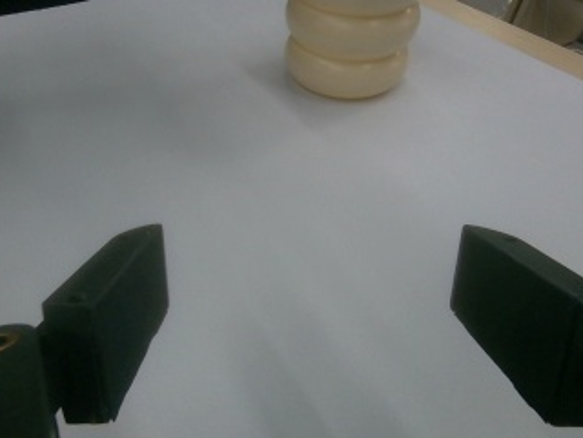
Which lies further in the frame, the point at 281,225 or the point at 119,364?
the point at 281,225

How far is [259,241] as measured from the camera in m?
0.223

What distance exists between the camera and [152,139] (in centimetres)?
27.7

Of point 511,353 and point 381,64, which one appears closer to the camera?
point 511,353

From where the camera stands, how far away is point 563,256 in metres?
0.228

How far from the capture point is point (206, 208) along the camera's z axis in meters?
0.237

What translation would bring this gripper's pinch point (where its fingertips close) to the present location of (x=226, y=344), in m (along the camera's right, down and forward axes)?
(-0.034, 0.050, 0.071)

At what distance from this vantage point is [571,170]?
277 mm

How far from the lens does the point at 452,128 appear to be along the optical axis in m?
0.301

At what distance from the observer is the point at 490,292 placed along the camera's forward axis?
3.48 inches

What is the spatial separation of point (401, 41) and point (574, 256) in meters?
0.179

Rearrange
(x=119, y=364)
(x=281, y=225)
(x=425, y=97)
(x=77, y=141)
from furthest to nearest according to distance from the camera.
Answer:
1. (x=425, y=97)
2. (x=77, y=141)
3. (x=281, y=225)
4. (x=119, y=364)

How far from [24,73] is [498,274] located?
1.270 feet

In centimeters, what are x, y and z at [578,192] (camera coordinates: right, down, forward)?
(18.5, -1.7, 26.3)

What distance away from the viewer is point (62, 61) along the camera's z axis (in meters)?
0.340

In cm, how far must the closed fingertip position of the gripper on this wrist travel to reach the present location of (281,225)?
12.0

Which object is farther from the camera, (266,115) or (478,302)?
(266,115)

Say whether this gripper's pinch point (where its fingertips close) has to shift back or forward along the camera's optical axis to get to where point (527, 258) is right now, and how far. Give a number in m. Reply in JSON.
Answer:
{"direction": "back", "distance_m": 0.031}

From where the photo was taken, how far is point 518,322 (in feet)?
0.266

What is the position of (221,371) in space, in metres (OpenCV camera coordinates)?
(-0.032, 0.068, 0.175)

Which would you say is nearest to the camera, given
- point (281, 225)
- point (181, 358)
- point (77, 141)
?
point (181, 358)

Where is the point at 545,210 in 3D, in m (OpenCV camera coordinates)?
(0.157, -0.005, 0.251)

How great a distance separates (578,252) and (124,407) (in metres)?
0.249

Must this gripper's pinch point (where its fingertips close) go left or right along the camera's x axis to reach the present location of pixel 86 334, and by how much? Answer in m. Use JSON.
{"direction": "left", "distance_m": 0.037}

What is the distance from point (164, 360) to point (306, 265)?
0.280 ft

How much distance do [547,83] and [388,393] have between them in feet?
1.036

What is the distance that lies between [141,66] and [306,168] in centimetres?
18.9
